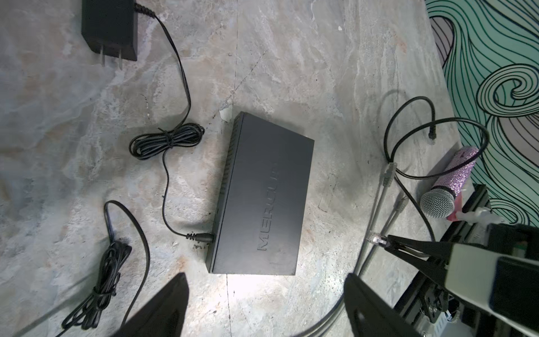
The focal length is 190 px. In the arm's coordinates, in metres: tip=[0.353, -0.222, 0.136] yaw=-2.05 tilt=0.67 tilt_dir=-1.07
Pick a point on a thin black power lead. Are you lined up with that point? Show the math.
Thin black power lead: pixel (201, 236)
Where the gripper would land if lowered vertically: (220, 235)
Offset right in the image ≈ -0.017 m
Offset up in the image ≈ -0.001 m
Image right, in the arm's axes = (cos(yaw), sin(yaw)) = (cos(-2.05), sin(-2.05)) = (-0.461, -0.887)
Image up, in the arm's axes = (-sin(yaw), cos(yaw)) = (0.887, -0.461)
Move = offset right × image right + offset up × image up = -0.017 × (-0.461, -0.887) + (-0.001) × (0.887, -0.461) = (0.007, 0.016) m
Target = tip + move = (0.353, -0.222) + (0.007, 0.016) = (0.360, -0.206) m
Distance to move = √(0.007² + 0.016²) = 0.017 m
Lined up (within 0.02 m)? 0.017 < 0.02, so yes
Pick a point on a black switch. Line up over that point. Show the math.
Black switch: pixel (262, 198)
Where the gripper would land if lowered vertically: (220, 235)
Offset right in the image ≈ 0.046 m
Offset up in the image ≈ 0.034 m
Image right, in the arm's axes = (cos(yaw), sin(yaw)) = (cos(-2.05), sin(-2.05)) = (-0.461, -0.887)
Image up, in the arm's axes = (-sin(yaw), cos(yaw)) = (0.887, -0.461)
Move = offset right × image right + offset up × image up = 0.046 × (-0.461, -0.887) + 0.034 × (0.887, -0.461) = (0.009, -0.056) m
Target = tip + move = (0.353, -0.222) + (0.009, -0.056) = (0.362, -0.278) m
Distance to move = √(0.009² + (-0.056)²) = 0.057 m
Lined up already (within 0.02 m)? 0.057 ≥ 0.02, so no
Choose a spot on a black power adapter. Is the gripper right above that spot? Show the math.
Black power adapter: pixel (109, 27)
Where the gripper would land if lowered vertically: (220, 235)
Offset right in the image ≈ -0.096 m
Offset up in the image ≈ 0.170 m
Image right, in the arm's axes = (cos(yaw), sin(yaw)) = (cos(-2.05), sin(-2.05)) = (-0.461, -0.887)
Image up, in the arm's axes = (-sin(yaw), cos(yaw)) = (0.887, -0.461)
Move = offset right × image right + offset up × image up = -0.096 × (-0.461, -0.887) + 0.170 × (0.887, -0.461) = (0.195, 0.007) m
Target = tip + move = (0.353, -0.222) + (0.195, 0.007) = (0.548, -0.215) m
Distance to move = √(0.195² + 0.007²) = 0.195 m
Lined up (within 0.02 m)? 0.195 ≥ 0.02, so no
